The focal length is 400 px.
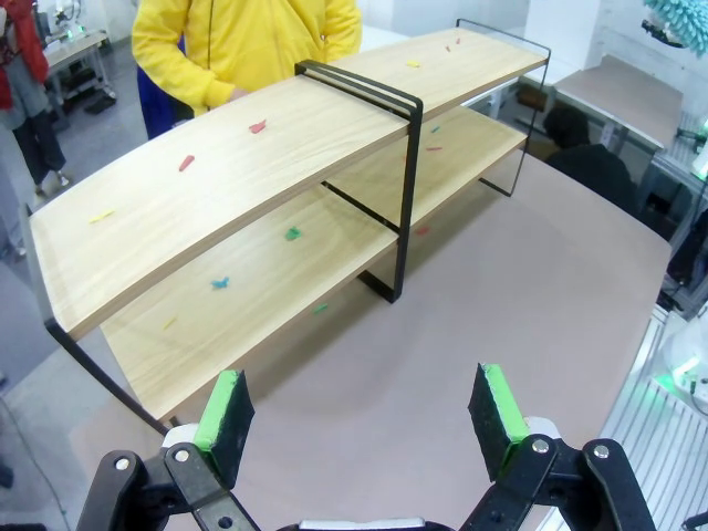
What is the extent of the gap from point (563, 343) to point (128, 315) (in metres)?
0.74

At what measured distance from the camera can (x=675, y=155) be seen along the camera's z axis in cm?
101.1

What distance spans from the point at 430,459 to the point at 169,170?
1.692 feet

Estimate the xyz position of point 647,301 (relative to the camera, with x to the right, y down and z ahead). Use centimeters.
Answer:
(70.4, 6.3, 74.6)

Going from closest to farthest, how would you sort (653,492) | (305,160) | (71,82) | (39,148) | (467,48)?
(305,160) < (653,492) < (467,48) < (39,148) < (71,82)

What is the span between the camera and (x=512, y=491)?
7.7cm

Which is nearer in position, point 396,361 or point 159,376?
point 159,376

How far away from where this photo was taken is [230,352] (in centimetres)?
46.8

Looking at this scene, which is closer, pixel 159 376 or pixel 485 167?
pixel 159 376

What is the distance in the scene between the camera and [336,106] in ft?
1.74

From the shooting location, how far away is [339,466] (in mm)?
525

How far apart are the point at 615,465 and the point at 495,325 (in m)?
0.67

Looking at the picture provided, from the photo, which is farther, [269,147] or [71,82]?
[71,82]

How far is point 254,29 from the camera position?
28.53 inches

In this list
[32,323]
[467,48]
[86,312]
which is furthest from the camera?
[32,323]

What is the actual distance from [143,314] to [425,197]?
1.660 ft

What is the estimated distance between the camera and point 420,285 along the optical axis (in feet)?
2.54

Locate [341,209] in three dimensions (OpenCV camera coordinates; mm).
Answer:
(-6, -108, 667)

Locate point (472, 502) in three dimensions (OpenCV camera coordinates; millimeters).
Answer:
(181, 323, 484)

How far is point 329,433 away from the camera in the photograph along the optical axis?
56.0 cm

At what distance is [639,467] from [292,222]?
0.77m

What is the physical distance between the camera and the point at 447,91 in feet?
1.80

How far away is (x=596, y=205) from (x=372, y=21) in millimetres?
1651
